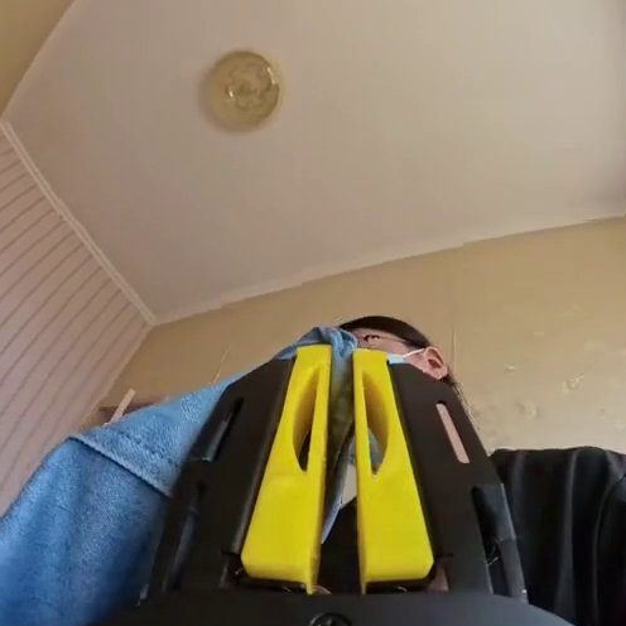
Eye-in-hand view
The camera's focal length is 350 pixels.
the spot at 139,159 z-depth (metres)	2.50
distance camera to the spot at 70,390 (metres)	2.76
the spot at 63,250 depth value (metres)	2.99
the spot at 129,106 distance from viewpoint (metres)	2.21
